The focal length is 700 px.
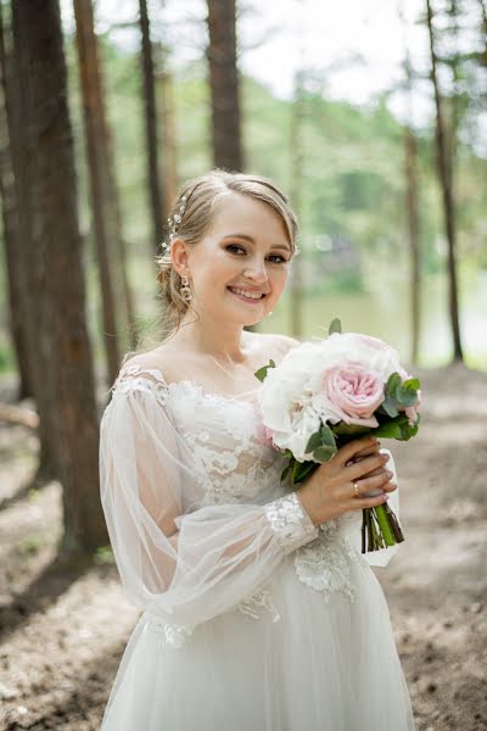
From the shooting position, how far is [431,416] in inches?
394

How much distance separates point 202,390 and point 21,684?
9.37ft

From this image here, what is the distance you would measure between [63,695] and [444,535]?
3.30 m

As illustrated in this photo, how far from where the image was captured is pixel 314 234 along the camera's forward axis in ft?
102

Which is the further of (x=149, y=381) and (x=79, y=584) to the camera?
(x=79, y=584)

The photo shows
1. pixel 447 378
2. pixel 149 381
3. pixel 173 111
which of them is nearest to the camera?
pixel 149 381

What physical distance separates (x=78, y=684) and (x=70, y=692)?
0.10 meters

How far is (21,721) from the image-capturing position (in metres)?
3.78

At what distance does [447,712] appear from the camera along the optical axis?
346cm

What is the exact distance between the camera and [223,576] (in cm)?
213

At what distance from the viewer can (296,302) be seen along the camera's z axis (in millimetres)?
21453

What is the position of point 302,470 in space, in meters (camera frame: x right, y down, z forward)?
(0.18, 0.32, 2.15)

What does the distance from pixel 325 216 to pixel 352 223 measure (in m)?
13.0

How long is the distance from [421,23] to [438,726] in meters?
11.4

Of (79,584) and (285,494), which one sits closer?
(285,494)

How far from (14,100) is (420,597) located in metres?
6.76

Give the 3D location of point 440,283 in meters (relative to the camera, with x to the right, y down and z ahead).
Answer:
(11.00, -4.60, 39.28)

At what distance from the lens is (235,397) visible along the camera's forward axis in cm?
239

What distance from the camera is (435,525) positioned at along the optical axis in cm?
615

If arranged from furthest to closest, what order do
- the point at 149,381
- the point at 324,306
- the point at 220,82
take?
1. the point at 324,306
2. the point at 220,82
3. the point at 149,381

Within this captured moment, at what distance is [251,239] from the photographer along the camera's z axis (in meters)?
2.33

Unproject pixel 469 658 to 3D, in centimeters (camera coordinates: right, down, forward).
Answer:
(125, 162, 389)

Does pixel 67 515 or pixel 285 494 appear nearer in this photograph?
pixel 285 494
